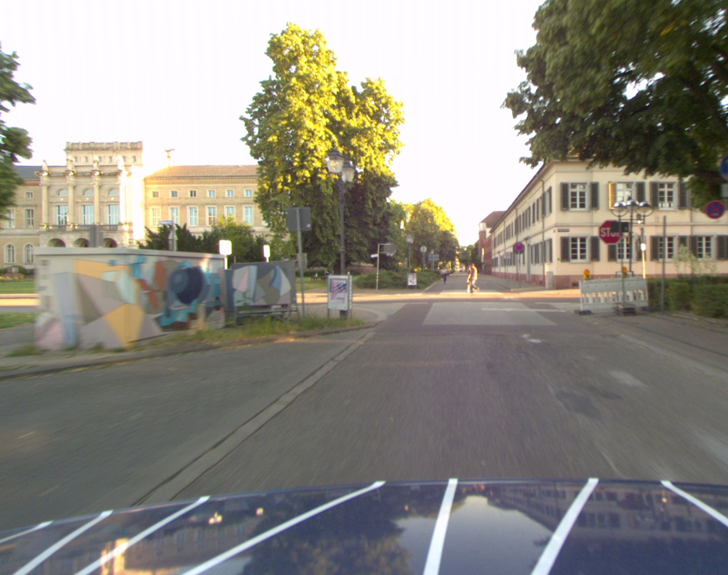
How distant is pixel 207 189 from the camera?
80.5 m

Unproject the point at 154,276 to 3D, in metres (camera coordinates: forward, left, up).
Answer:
(8.58, 3.65, 0.22)

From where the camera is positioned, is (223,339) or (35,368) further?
(223,339)

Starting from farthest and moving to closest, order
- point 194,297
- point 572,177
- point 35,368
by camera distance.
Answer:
point 572,177 → point 194,297 → point 35,368

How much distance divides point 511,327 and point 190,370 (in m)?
7.45

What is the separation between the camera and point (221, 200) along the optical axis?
80067mm

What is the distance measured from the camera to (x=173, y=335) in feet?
30.0

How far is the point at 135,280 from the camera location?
8206mm

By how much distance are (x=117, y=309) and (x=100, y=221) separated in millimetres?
83582

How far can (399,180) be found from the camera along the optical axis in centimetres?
3620

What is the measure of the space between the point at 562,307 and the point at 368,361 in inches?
446

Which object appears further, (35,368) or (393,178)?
(393,178)

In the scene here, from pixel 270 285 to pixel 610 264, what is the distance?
2222 cm

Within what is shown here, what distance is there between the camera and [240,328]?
9.94m

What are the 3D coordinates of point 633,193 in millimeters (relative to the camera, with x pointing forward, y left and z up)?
(23240, -17197, 5990)

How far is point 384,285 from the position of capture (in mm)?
31261

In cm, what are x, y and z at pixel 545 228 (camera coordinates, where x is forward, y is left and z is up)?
(2777, -1319, 424)

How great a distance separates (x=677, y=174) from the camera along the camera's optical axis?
8005mm

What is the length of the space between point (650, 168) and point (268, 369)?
30.8 ft

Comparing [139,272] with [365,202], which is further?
[365,202]

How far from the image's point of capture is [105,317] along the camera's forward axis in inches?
314

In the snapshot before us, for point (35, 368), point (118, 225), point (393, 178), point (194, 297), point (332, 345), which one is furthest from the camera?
point (118, 225)

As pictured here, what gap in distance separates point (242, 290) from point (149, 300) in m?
2.23
